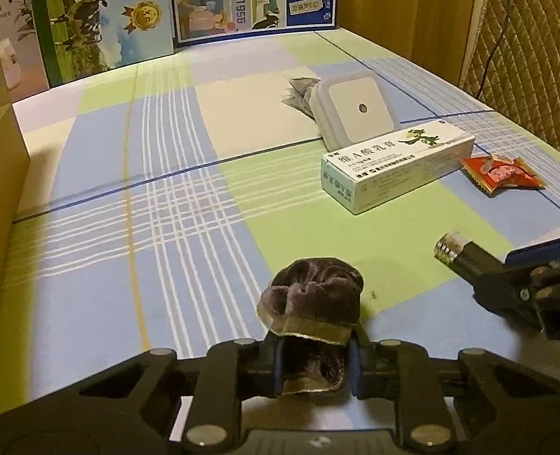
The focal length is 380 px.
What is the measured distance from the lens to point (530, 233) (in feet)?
0.738

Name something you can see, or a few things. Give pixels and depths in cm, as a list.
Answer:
- bench (149, 193): 27.5 cm
- purple velvet scrunchie (311, 296): 12.7 cm

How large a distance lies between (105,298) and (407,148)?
22.1 cm

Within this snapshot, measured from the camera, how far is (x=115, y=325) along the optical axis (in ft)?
0.618

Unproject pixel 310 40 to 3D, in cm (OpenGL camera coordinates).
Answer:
(4.3, 29.9, -56.1)

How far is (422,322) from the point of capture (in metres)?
0.180

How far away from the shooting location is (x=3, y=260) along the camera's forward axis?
219 millimetres

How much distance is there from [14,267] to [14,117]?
161 millimetres

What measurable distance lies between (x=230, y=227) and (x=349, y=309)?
0.421 ft

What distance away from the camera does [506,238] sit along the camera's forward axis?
0.222 meters

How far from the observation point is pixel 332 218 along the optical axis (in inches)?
9.68

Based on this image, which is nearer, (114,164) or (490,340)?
(490,340)

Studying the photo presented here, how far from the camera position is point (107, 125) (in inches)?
14.38

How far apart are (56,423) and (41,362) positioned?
14.4cm

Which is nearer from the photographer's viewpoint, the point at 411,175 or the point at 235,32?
the point at 411,175

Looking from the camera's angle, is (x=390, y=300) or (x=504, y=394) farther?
(x=390, y=300)

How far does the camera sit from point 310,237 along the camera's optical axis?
0.233 meters

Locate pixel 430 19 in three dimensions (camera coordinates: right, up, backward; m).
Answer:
(0.356, 0.516, -0.792)
